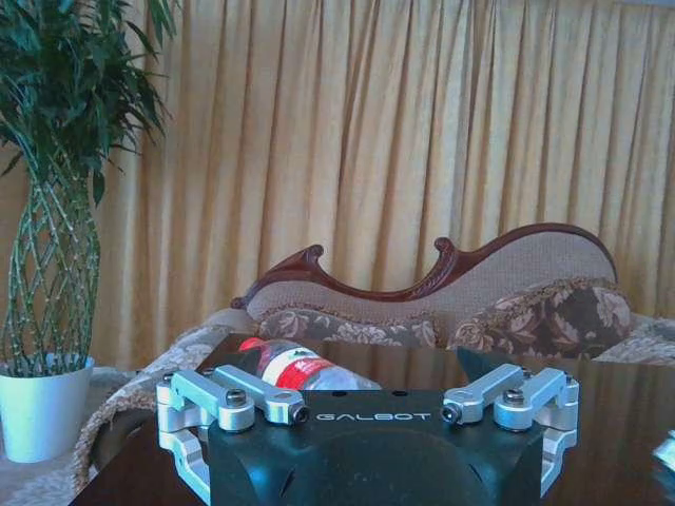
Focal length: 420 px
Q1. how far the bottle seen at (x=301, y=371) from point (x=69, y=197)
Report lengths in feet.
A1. From the bottle seen at (x=301, y=371) to point (x=69, y=197) it is 5.4ft.

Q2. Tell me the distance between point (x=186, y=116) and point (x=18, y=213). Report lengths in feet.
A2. Taking depth into account, point (x=186, y=116) and point (x=18, y=213) are 3.3ft apart.

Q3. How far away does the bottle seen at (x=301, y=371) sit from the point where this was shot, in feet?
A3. The camera sees the bottle seen at (x=301, y=371) at a depth of 1.1ft.

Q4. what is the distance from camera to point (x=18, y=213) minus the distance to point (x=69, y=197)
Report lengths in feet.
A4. Point (x=18, y=213) is farther from the camera than point (x=69, y=197) by 1.8ft.

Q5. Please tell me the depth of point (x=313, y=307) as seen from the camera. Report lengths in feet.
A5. The camera is separated from point (x=313, y=307) by 5.3ft.

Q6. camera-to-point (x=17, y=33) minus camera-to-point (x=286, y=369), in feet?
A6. Seen from the camera, point (x=17, y=33) lies further off than point (x=286, y=369) by about 3.5ft.

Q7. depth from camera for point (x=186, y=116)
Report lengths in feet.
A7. Point (x=186, y=116) lies at roughly 7.3ft from the camera.

